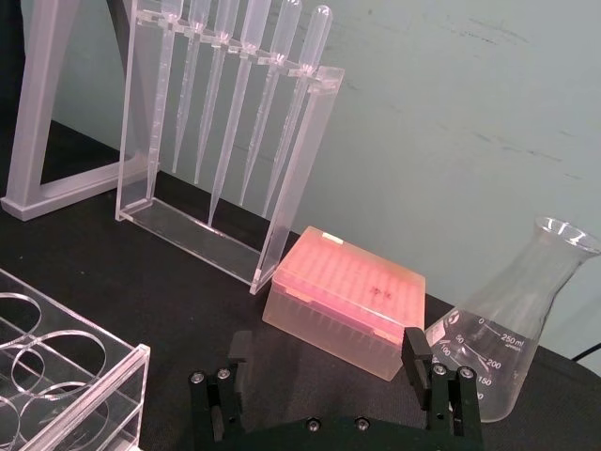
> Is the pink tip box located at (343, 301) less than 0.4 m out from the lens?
Yes.
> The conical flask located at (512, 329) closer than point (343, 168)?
Yes.
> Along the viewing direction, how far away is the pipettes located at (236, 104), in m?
Roughly 0.279 m.
